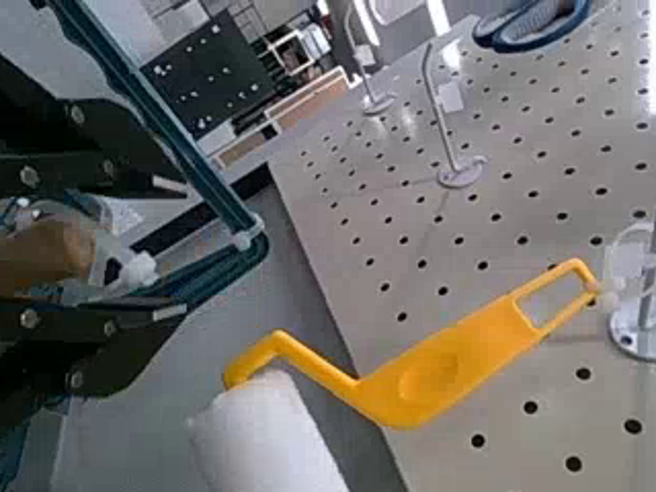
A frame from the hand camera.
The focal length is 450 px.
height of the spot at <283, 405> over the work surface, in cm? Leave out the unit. 8.4
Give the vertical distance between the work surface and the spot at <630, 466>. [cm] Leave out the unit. 0.0
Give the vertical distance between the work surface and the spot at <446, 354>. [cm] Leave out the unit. 7.6
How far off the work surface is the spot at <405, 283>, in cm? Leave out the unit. 0.0
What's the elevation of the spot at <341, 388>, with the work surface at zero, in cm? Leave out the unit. 8.0
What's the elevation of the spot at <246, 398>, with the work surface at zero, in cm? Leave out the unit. 9.5
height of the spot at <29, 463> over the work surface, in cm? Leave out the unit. 9.4
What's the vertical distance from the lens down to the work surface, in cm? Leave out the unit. 21.0
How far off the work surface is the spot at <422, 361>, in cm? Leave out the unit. 7.7
